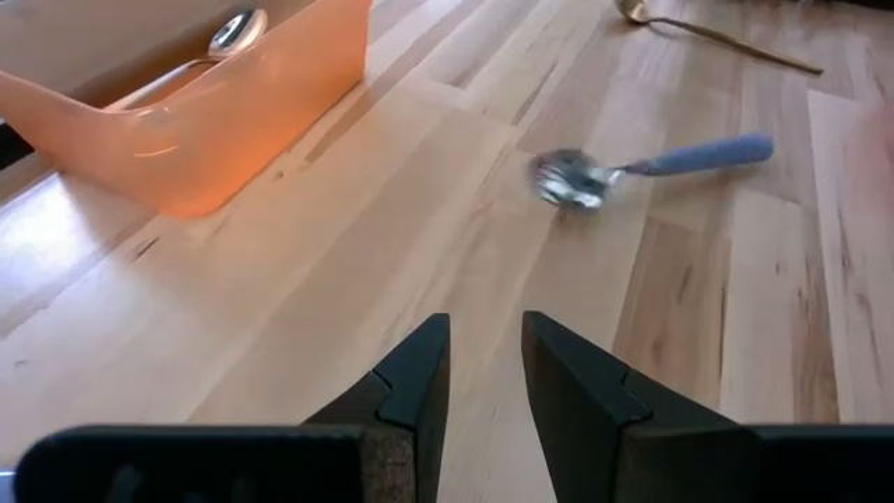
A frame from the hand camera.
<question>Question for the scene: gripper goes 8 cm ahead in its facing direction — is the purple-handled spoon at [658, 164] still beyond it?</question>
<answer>yes</answer>
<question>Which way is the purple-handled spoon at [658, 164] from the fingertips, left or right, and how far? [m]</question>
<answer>That's 0.110 m right.</answer>
